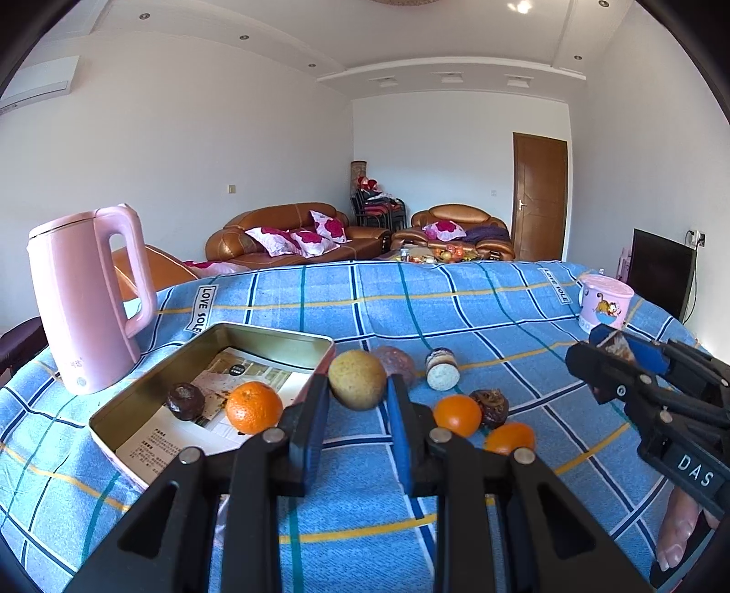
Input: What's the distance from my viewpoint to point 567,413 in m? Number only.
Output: 0.20
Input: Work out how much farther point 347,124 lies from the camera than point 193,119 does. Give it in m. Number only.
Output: 2.10
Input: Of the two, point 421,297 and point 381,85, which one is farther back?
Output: point 381,85
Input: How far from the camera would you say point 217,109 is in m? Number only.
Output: 1.90
